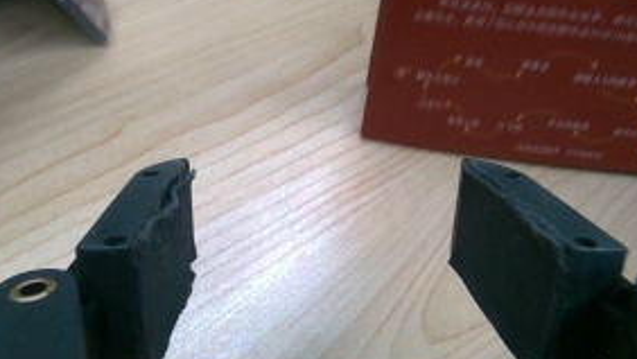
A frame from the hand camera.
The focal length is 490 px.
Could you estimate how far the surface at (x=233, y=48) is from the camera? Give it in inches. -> Roughly 9.0 inches from the viewpoint.
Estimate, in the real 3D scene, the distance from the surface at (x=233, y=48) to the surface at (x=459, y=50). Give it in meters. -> It's about 0.109 meters.
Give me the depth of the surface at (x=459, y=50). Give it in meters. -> Somewhere near 0.166 meters.
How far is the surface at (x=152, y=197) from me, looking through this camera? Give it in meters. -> Depth: 0.076 meters.
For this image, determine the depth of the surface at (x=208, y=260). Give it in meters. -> Maybe 0.151 meters.
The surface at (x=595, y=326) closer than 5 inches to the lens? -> yes
